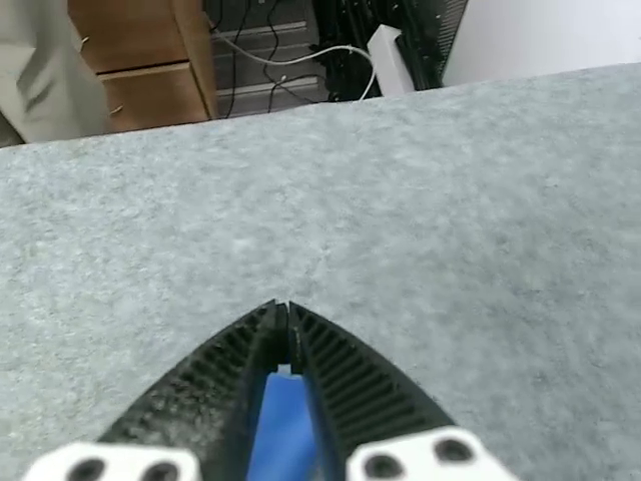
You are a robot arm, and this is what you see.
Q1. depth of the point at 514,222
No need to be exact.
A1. 0.29 metres, roughly.

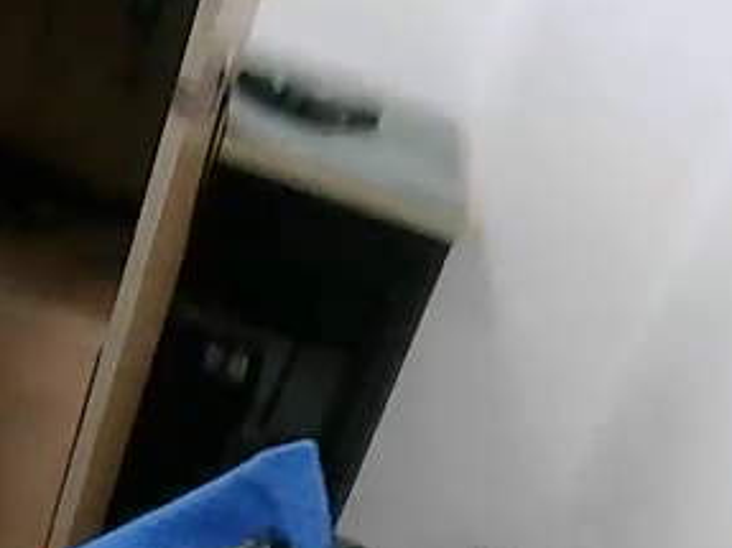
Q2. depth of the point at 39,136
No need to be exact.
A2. 0.96 metres, roughly.

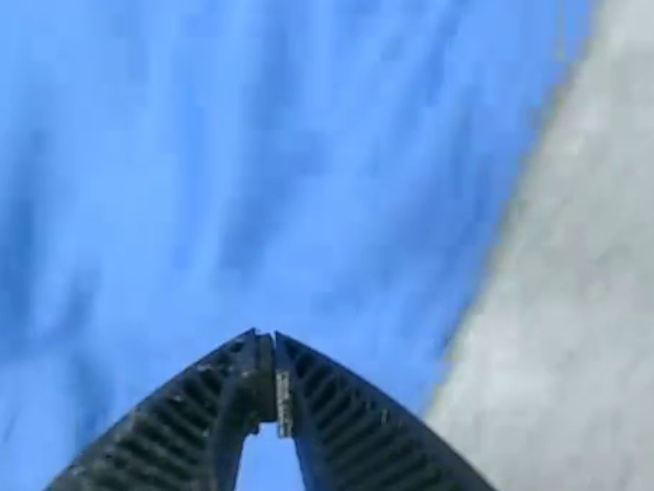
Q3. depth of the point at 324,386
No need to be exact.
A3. 0.12 metres, roughly.

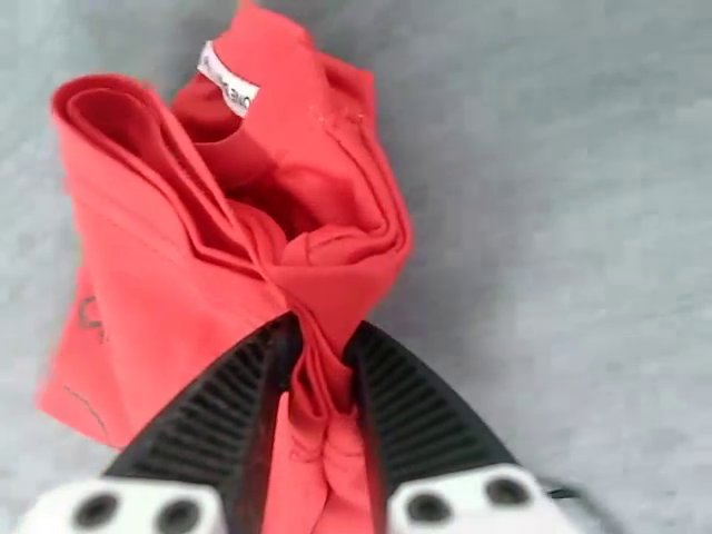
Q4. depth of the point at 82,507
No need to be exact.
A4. 0.07 metres, roughly.

